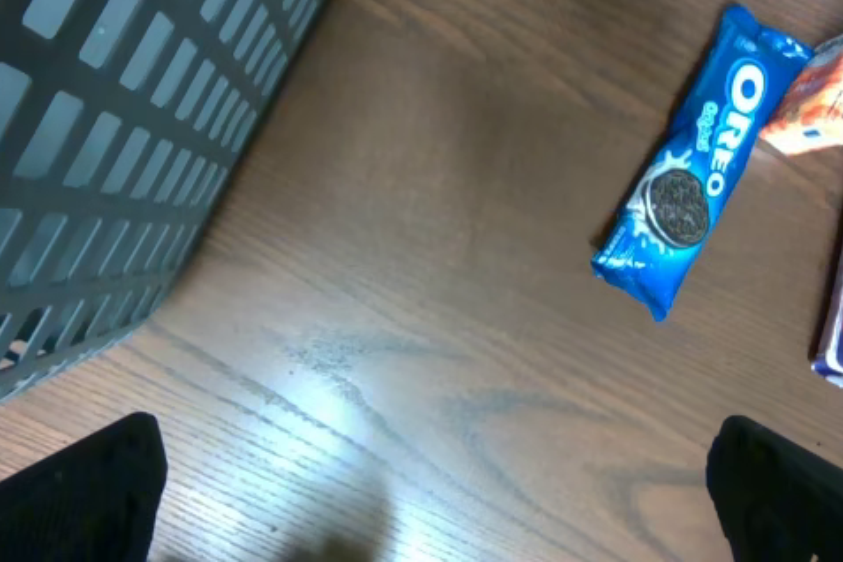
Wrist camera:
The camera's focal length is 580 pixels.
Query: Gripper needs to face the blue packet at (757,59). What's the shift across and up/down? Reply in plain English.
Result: About 0.199 meters right and 0.020 meters up.
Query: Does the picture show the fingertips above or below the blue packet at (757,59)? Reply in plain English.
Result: In the picture, the fingertips are below the blue packet at (757,59).
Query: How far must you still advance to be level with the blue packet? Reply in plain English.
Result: That'd be 0.296 meters.
